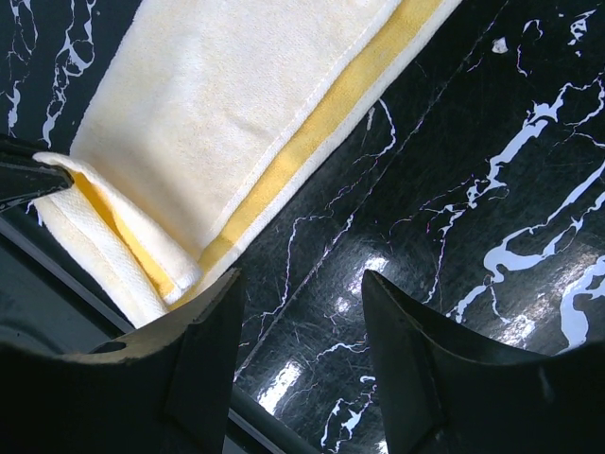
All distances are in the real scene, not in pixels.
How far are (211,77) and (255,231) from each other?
90 mm

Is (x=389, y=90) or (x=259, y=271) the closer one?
(x=389, y=90)

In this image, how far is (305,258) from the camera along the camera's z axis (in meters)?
0.221

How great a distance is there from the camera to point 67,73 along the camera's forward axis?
0.794 ft

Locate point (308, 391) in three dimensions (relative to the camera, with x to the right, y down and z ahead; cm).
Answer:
(0.2, 10.6, 24.4)

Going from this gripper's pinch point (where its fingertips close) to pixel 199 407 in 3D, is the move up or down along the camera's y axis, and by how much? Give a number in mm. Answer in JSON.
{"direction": "down", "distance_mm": 23}

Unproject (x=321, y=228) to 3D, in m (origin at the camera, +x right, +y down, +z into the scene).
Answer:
(0.009, -0.002, 0.213)

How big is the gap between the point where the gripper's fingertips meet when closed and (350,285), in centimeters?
7.3

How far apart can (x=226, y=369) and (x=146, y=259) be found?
125 millimetres

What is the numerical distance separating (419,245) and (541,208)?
60 mm

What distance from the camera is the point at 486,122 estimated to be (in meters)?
0.174

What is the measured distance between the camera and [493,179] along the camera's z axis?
179mm

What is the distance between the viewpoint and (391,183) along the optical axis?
0.638 ft

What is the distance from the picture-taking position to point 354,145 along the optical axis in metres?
0.196

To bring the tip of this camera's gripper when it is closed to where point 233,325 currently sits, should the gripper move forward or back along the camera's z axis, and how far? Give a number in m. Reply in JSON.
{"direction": "back", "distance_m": 0.024}

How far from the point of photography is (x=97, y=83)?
0.776ft

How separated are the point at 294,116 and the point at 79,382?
171 mm

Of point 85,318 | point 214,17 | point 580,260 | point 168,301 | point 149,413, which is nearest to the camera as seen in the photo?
point 149,413

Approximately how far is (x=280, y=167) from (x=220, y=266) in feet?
0.243

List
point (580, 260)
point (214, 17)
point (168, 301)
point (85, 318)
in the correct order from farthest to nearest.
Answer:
point (85, 318) → point (168, 301) → point (214, 17) → point (580, 260)

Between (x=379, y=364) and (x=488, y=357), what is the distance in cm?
5.8

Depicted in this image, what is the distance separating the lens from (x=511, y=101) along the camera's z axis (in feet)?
0.554

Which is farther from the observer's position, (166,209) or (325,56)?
(166,209)

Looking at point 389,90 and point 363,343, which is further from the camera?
point 363,343

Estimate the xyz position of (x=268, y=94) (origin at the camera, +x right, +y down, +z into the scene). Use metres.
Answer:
(-0.020, -0.073, 0.196)

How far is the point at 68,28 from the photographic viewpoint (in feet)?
0.766

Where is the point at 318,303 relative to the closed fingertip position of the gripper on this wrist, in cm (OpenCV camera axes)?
(0.9, 2.4, 7.6)
